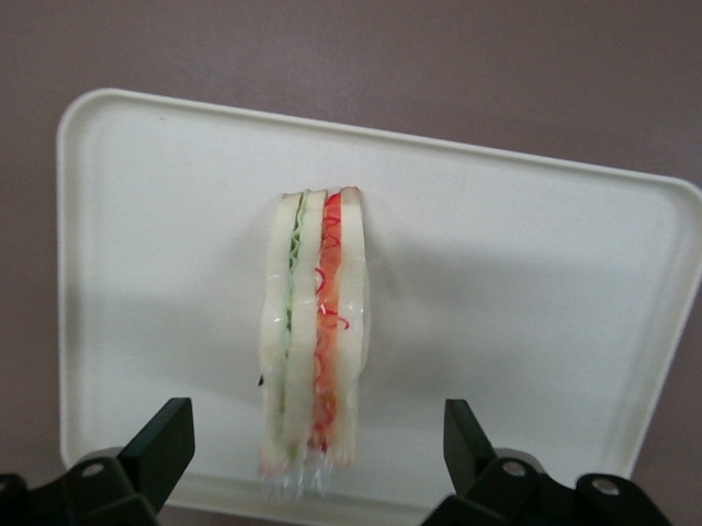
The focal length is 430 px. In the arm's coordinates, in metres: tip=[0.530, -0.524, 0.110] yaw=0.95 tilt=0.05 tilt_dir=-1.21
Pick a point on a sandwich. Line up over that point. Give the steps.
Sandwich: pixel (315, 330)
Going straight down, the gripper lands at: (327, 377)
Gap right in the picture ~ -0.005 m
Gap up in the picture ~ 0.020 m
Picture right, in the arm's axes = (cos(yaw), sin(yaw)) = (cos(0.95), sin(0.95)) = (0.582, 0.813)
Picture up, in the arm's axes = (-sin(yaw), cos(yaw)) = (-0.813, 0.582)
Move = gap right * picture right + gap up * picture up = -0.005 * (0.582, 0.813) + 0.020 * (-0.813, 0.582) = (-0.019, 0.008) m
Target = tip + move = (0.530, -0.524) + (-0.019, 0.008) = (0.511, -0.516) m
Length of the move = sqrt((-0.019)**2 + 0.008**2) = 0.021 m
Lined up already (within 0.02 m)? 0.021 >= 0.02, so no
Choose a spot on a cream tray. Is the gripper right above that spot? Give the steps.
Cream tray: pixel (506, 285)
Going straight down, the gripper lands at: (327, 377)
Gap right in the picture ~ 0.104 m
Gap up in the picture ~ 0.020 m
Picture right, in the arm's axes = (cos(yaw), sin(yaw)) = (cos(0.95), sin(0.95)) = (0.582, 0.813)
Picture up, in the arm's axes = (-sin(yaw), cos(yaw)) = (-0.813, 0.582)
Move = gap right * picture right + gap up * picture up = 0.104 * (0.582, 0.813) + 0.020 * (-0.813, 0.582) = (0.044, 0.096) m
Target = tip + move = (0.530, -0.524) + (0.044, 0.096) = (0.574, -0.428) m
Length of the move = sqrt(0.044**2 + 0.096**2) = 0.106 m
Lined up (within 0.02 m)? 0.106 >= 0.02, so no
